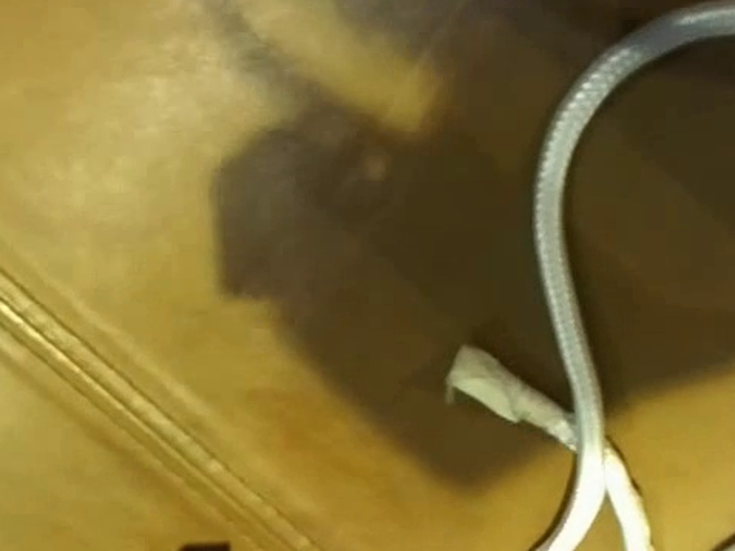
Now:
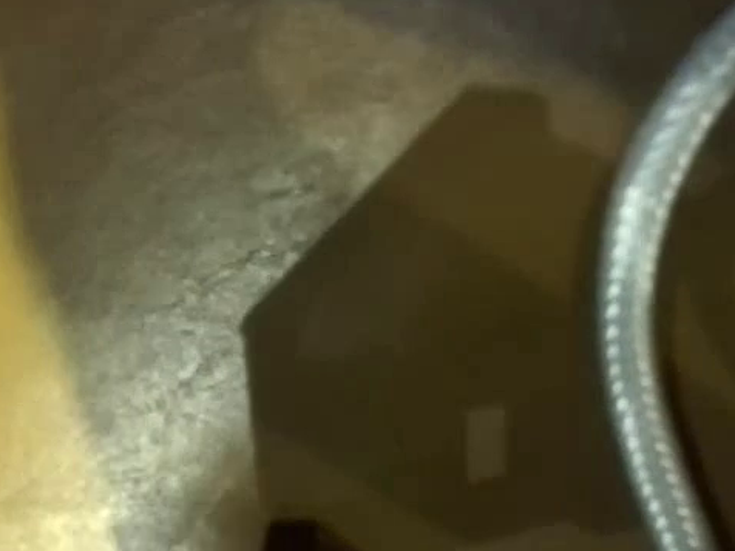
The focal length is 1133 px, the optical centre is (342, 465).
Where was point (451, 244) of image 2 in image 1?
[464, 118]
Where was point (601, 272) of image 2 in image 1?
[544, 150]
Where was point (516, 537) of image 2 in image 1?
[469, 291]
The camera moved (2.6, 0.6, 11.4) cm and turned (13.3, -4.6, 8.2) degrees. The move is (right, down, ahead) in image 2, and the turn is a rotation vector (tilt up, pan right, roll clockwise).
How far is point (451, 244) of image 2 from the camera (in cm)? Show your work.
Match in image 1: (464, 118)
Lens distortion: small
With the camera's turn undone = (464, 118) rotated by (-13.3, 4.6, -8.2) degrees = (519, 369)
Shift in y = 369 − 244 = 125 px
Pixels from centre = 369 − 465 = -96 px
Depth = (focal length × move down − pixels from centre × move ahead) / shift = (1133 × 0.6 − (-96) × 11.4) / 125 = (679.8 − (-1094.4)) / 125 = 1774.2 / 125 = 14.2 cm
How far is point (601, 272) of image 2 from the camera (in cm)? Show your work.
Match in image 1: (544, 150)
Lens distortion: small
With the camera's turn undone = (544, 150) rotated by (-13.3, 4.6, -8.2) degrees = (602, 386)
Shift in y = 386 − 272 = 114 px
Pixels from centre = 386 − 465 = -79 px
Depth = (focal length × move down − pixels from centre × move ahead) / shift = (1133 × 0.6 − (-79) × 11.4) / 114 = (679.8 − (-900.6)) / 114 = 1580.4 / 114 = 13.9 cm
